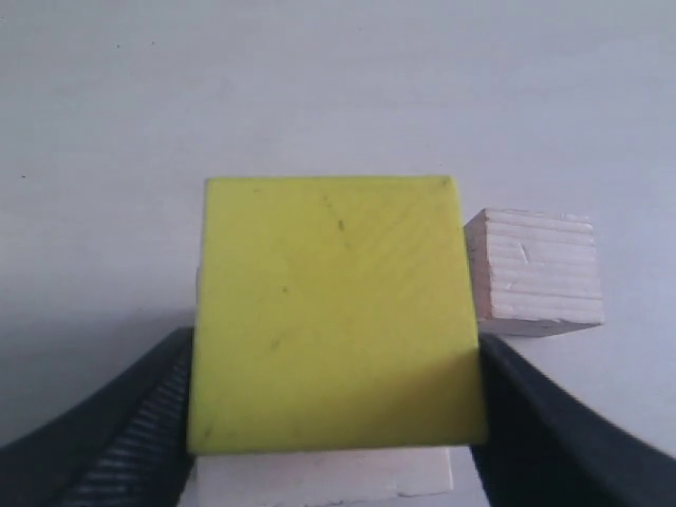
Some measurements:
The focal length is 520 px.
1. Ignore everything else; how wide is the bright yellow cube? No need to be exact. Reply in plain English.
Something like 53 mm.
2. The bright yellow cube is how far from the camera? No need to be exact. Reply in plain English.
The bright yellow cube sits about 100 mm away.
